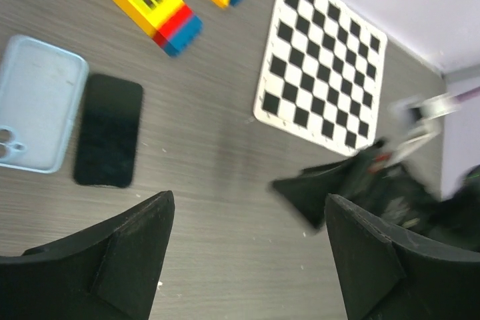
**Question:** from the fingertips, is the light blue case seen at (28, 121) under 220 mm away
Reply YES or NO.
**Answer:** NO.

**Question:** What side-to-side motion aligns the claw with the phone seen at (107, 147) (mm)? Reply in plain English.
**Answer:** 188 mm left, more or less.

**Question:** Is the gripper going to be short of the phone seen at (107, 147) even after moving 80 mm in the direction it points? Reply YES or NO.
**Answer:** YES.

